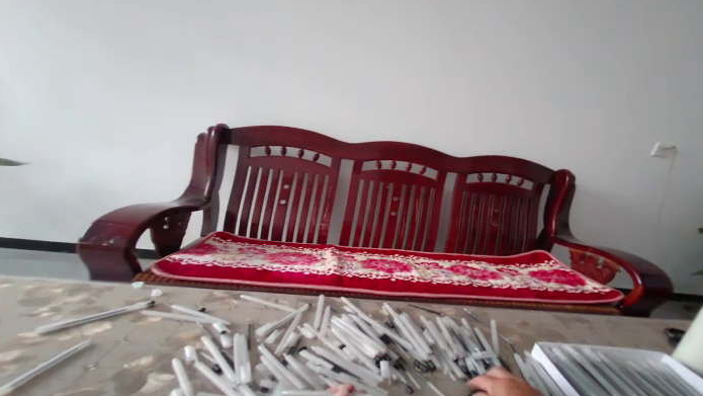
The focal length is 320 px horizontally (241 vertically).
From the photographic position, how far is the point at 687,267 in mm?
1733

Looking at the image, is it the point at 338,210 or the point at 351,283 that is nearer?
the point at 351,283

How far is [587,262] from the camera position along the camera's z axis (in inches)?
49.52

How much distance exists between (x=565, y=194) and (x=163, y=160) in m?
1.90

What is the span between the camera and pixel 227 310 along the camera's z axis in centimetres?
59.3

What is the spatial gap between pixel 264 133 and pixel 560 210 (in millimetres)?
1493

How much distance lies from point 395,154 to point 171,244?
3.307 feet

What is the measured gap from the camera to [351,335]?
514 mm

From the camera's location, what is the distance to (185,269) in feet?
3.22

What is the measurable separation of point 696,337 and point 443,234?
1002mm

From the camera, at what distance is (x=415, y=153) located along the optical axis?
1.48 metres

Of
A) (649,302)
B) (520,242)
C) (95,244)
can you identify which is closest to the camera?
(95,244)

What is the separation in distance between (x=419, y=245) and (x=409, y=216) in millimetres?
189

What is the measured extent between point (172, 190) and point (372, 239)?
36.57 inches

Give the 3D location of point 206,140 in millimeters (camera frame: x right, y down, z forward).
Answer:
(-577, -305, 1374)

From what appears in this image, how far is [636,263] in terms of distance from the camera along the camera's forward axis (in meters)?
1.03

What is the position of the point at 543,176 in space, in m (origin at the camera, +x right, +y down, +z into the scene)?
(0.974, -0.145, 1.524)

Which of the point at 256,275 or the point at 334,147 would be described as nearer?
the point at 256,275

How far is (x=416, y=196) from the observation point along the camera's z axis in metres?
1.47

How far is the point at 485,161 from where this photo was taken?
149.4 centimetres

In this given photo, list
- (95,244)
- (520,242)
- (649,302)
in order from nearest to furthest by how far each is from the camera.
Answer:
(95,244)
(649,302)
(520,242)

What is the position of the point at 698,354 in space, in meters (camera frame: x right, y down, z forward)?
(0.618, 0.369, 0.490)

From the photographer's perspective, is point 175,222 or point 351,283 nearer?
point 351,283
